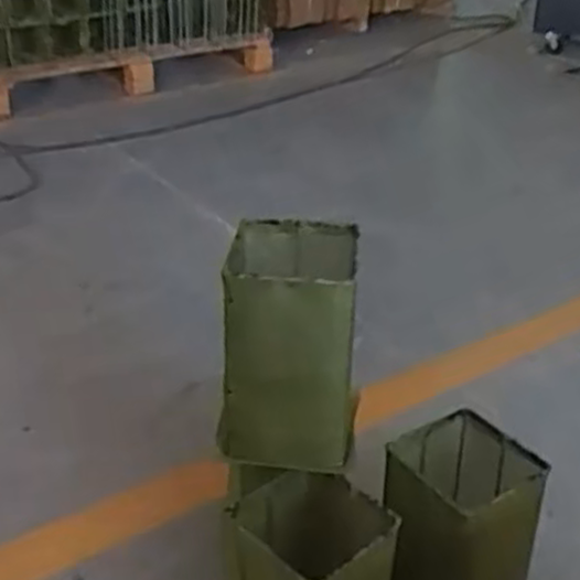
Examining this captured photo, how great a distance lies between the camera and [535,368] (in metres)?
1.500

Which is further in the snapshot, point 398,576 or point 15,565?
point 15,565

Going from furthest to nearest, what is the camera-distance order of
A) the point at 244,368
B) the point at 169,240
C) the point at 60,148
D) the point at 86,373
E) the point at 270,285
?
the point at 60,148 → the point at 169,240 → the point at 86,373 → the point at 244,368 → the point at 270,285

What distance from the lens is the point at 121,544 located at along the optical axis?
1.175m

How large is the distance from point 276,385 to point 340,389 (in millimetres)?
74

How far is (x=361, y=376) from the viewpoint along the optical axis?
164.8 centimetres

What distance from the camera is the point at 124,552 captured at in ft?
3.826

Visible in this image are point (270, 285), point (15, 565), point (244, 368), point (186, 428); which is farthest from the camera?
point (186, 428)

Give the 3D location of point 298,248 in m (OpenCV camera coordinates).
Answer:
(0.009, -0.049, 0.986)

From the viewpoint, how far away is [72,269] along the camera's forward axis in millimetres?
1803

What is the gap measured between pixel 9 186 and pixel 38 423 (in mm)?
1110

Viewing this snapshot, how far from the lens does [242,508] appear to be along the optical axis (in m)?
0.929

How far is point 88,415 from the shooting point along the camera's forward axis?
1.555 m

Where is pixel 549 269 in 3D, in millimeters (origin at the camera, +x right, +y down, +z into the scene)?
(583, -47, 1923)

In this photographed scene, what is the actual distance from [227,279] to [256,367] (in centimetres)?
13.5

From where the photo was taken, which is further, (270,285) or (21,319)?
(21,319)

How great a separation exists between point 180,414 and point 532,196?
3.276 feet

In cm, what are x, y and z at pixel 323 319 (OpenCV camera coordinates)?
(3.5, 3.1, 89.7)

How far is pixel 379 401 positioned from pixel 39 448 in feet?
2.020

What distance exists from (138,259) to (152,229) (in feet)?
0.288

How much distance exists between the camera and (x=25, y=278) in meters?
1.820

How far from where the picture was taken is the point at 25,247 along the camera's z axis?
1.852 meters

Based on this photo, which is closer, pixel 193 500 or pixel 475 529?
pixel 475 529
